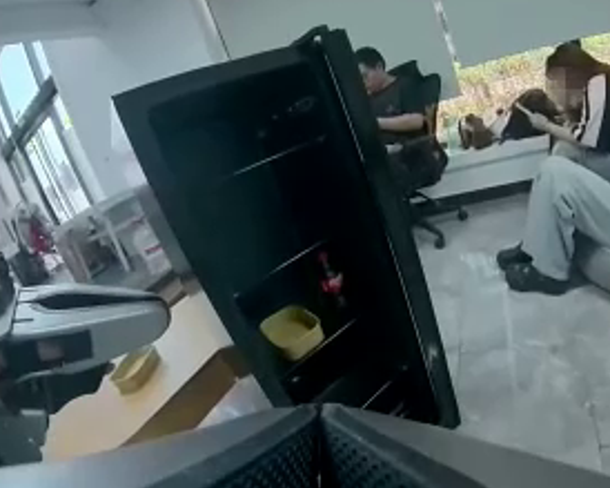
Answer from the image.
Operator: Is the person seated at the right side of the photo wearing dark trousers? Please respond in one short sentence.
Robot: No, that person is wearing light-coloured trousers.
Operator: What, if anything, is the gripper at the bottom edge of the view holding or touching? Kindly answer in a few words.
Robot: Nothing; the gripper appears empty.
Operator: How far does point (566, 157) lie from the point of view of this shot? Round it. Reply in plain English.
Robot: Point (566, 157) sits about 49 in away.
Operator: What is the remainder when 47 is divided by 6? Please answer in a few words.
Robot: The remainder is 5.
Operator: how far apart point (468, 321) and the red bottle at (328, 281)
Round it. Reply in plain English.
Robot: It comes to 30 in.
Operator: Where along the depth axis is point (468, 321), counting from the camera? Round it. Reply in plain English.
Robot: Around 48 in.
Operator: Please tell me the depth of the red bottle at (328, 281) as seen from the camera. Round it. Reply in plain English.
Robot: About 31 in.
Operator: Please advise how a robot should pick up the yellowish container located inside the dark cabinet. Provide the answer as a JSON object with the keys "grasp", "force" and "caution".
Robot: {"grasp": "Pinch one side wall at the rim", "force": "gentle", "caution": "Keep it level and avoid striking the shelf or the neighbouring bottle"}
